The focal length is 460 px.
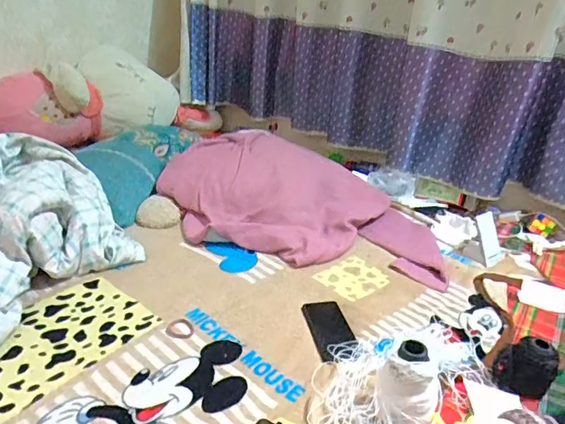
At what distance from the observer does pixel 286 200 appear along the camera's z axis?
4.090 ft

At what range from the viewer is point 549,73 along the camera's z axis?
1.18m

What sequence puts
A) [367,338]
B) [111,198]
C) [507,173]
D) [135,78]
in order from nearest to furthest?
[367,338] → [111,198] → [507,173] → [135,78]

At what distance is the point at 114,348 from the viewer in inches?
30.40

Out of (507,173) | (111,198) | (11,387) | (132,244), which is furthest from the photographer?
(507,173)

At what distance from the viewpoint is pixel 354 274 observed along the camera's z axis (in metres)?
1.05

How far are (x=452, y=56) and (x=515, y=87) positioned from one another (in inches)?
8.17

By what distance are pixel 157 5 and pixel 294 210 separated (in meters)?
1.09

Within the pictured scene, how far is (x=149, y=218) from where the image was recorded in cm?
116.1

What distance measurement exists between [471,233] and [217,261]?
68.4 cm

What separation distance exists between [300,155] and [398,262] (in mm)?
441

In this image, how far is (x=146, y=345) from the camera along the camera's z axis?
786 millimetres

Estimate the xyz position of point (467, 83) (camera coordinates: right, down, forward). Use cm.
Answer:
(54.4, -37.6, 134.8)

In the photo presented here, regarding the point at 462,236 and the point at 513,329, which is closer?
the point at 513,329

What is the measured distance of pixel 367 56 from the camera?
143.6 centimetres

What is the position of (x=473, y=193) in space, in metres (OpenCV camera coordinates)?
(0.579, -0.056, 1.393)

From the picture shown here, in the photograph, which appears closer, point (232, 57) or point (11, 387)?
point (11, 387)

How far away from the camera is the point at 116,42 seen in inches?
68.77

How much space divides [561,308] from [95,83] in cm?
151.2

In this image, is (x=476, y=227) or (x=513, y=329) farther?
(x=476, y=227)

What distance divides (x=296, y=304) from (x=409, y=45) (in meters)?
0.87

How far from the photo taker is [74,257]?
91.5 centimetres

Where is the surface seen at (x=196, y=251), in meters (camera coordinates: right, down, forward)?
(-0.203, 0.094, 1.088)
